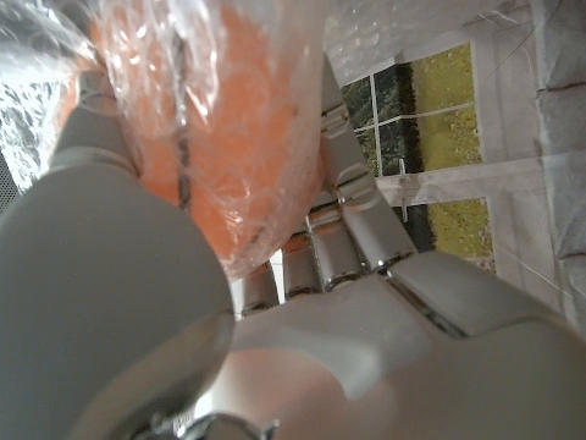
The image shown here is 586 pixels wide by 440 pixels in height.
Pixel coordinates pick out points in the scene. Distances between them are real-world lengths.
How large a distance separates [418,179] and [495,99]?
12.6 centimetres

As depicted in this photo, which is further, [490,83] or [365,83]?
[365,83]

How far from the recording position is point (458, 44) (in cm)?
40.4

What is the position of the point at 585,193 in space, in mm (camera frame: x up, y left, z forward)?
(27, -335, 352)

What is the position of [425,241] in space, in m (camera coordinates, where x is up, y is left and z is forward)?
(-0.028, -0.180, 0.396)

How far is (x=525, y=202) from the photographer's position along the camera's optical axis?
37.1 cm

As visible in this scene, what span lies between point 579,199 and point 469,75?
0.190 metres

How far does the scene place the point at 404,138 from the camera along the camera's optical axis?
0.417m

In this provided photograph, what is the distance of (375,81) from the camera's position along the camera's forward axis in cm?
44.1

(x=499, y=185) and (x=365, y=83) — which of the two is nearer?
(x=499, y=185)

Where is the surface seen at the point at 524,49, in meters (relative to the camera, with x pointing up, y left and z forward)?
(0.196, -0.287, 0.377)

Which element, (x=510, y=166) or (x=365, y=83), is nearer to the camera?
(x=510, y=166)

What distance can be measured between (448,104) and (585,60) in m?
0.134

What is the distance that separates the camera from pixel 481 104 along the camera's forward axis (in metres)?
0.392

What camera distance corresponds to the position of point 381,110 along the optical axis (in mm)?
433

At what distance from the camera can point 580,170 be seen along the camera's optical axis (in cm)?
35.5

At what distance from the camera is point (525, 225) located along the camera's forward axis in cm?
37.0

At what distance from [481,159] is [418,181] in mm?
77

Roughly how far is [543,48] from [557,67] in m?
0.028

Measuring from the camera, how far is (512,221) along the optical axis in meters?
0.374
